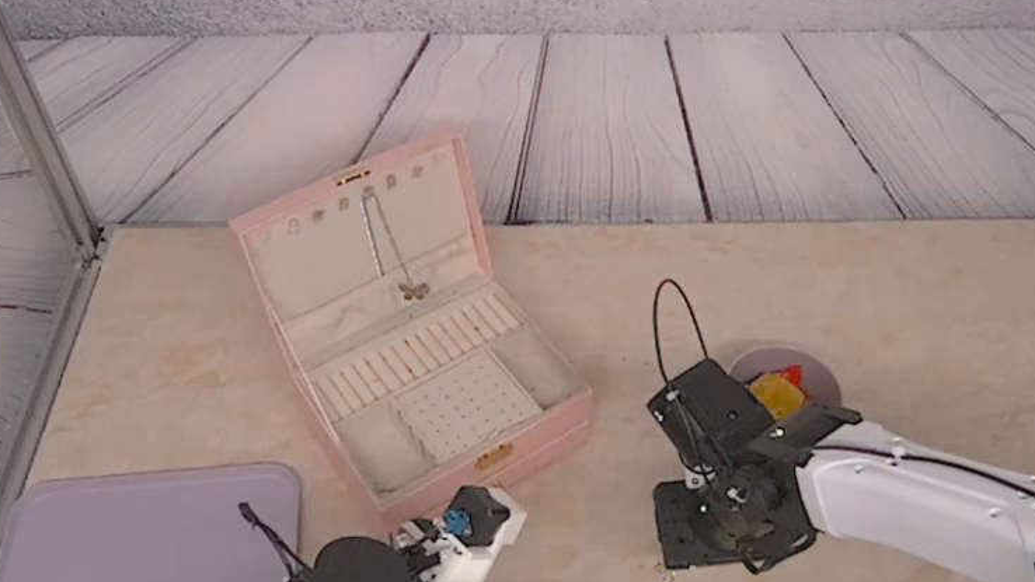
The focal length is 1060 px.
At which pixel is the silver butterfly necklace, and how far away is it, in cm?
(370, 201), 97.8 cm
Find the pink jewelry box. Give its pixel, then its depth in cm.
(417, 376), 101.8 cm
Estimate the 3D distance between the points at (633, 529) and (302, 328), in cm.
36.3
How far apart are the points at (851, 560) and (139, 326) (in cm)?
77.4
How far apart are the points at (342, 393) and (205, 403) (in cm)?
17.8
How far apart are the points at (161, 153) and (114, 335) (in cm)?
21.4
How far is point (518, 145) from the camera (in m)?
1.180
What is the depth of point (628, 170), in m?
1.208
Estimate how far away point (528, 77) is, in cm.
111.7
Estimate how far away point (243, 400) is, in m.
1.099
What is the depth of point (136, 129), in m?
1.168
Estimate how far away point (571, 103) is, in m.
1.139
